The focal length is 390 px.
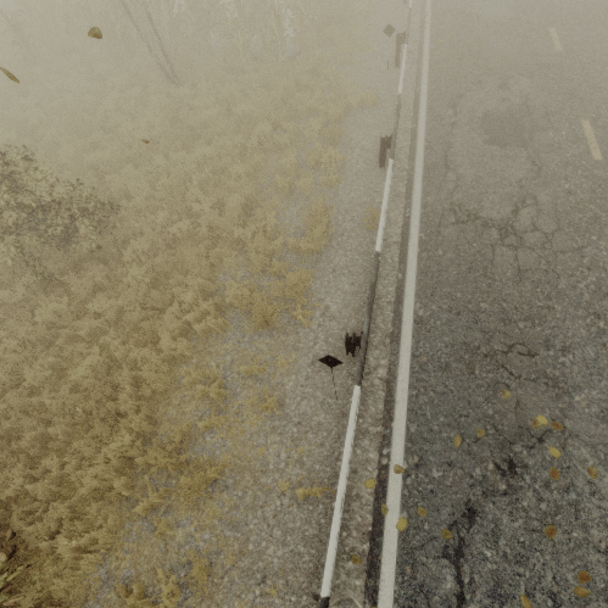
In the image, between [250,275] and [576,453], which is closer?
[576,453]

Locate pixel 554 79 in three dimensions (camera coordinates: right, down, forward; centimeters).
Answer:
(650, -577, 993)

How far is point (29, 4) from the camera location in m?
16.9

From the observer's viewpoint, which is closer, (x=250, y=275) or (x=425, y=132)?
(x=250, y=275)

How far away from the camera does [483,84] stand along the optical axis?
406 inches

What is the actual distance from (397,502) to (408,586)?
34.7 inches

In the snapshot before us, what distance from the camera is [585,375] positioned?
17.4 feet

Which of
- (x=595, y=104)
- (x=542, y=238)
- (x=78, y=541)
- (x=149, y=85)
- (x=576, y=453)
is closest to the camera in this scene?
(x=576, y=453)

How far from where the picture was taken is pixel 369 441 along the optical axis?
17.8ft

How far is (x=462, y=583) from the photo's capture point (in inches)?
165

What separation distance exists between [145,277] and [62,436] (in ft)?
10.6

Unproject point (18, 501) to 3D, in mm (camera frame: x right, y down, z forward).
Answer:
(-4220, 2947, 5936)

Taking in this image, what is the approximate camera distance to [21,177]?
7.60m

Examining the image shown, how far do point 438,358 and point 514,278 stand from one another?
209cm

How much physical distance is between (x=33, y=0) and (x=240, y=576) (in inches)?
850

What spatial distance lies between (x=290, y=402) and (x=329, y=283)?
7.95 feet

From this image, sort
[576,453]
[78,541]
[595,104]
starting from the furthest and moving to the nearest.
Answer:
[595,104] > [78,541] > [576,453]

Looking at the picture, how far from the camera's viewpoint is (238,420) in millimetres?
5918

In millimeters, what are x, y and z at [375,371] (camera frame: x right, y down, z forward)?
(1153, 1070, 6089)

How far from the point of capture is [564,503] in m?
4.45

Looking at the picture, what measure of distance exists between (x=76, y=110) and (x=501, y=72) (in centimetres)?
1255

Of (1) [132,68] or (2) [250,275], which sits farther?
(1) [132,68]

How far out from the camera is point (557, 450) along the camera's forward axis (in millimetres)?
4791
